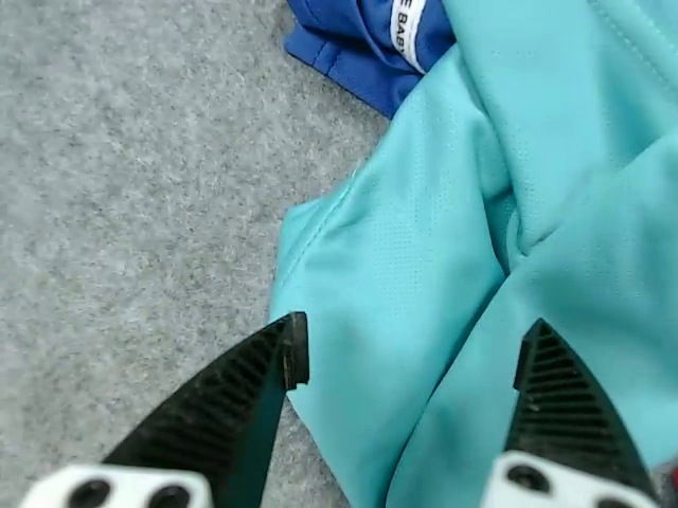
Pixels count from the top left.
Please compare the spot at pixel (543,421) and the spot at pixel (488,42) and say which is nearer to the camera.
the spot at pixel (543,421)
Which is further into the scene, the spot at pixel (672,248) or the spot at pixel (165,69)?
the spot at pixel (165,69)
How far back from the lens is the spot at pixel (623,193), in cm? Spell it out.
twelve centimetres
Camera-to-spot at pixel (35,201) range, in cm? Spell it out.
sixteen centimetres
